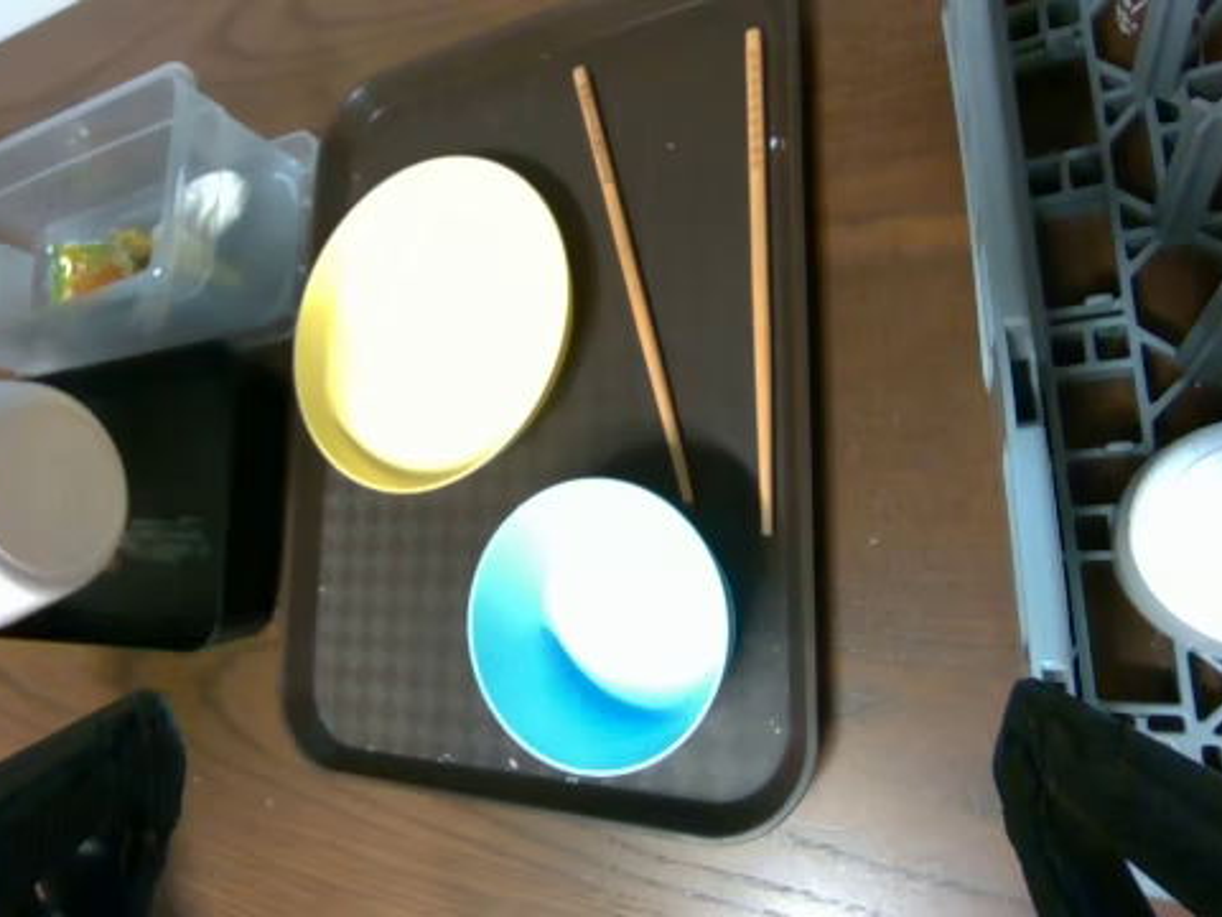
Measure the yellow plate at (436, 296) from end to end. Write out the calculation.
Actual size ≈ 18.3 cm
Edge pixels: (355, 480), (509, 172)
Apparent size = √((509 − 355)² + (480 − 172)²) = 344 px
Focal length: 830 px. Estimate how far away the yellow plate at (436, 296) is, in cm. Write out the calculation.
Depth = focal length × actual size / apparent size = 830 × 18.3 / 344 = 44.2 cm
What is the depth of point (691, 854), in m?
0.351
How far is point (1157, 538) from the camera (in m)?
0.206
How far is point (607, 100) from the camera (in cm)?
42.3
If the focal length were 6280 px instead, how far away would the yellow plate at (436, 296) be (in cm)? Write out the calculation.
Depth = focal length × actual size / apparent size = 6280 × 18.3 / 344 = 334.1 cm
